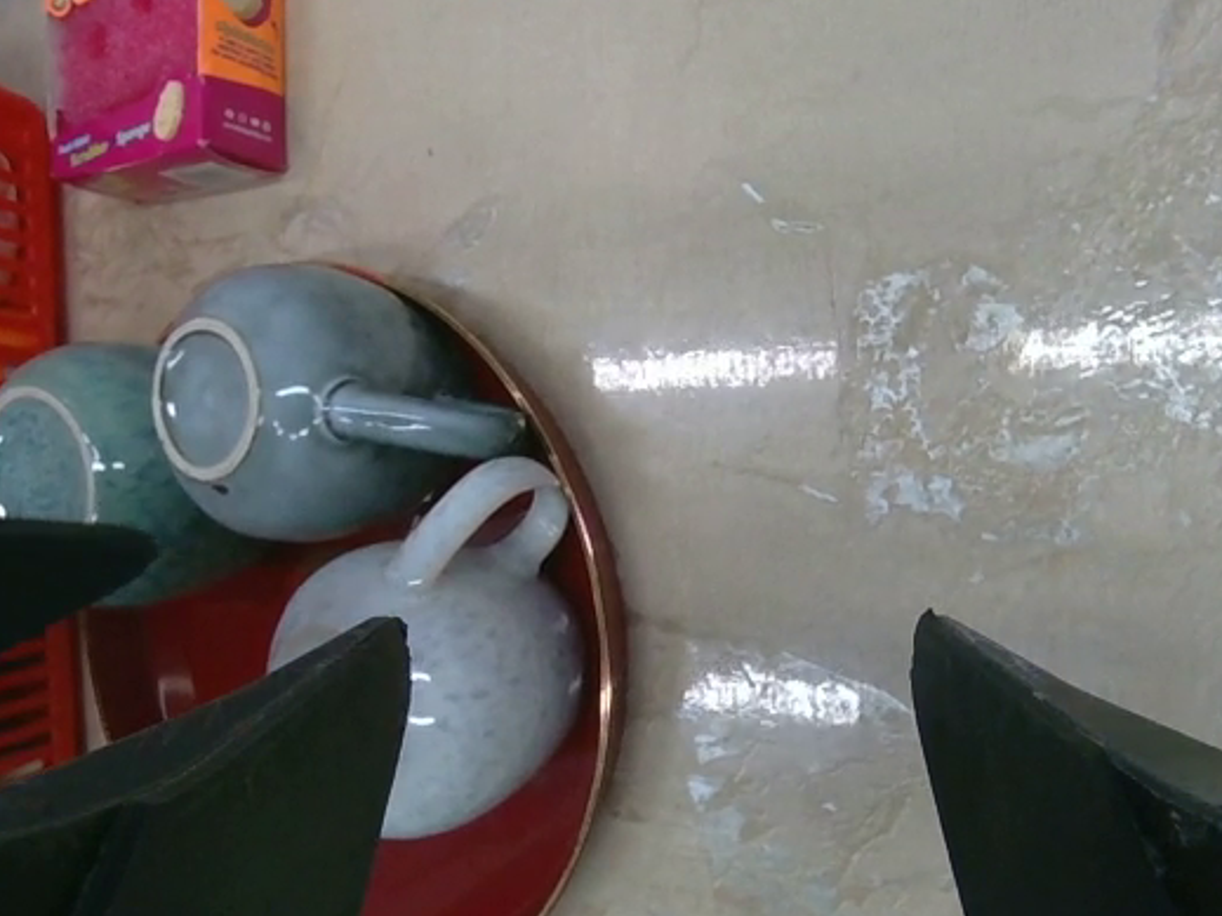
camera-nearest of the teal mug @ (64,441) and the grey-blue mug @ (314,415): the grey-blue mug
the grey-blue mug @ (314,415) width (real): 9.7 centimeters
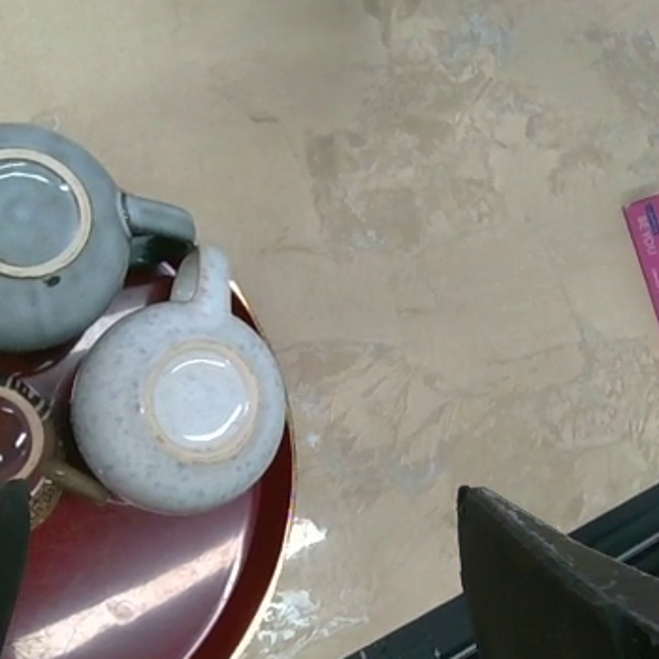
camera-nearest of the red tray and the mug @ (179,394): the mug
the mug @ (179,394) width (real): 9.3 centimeters
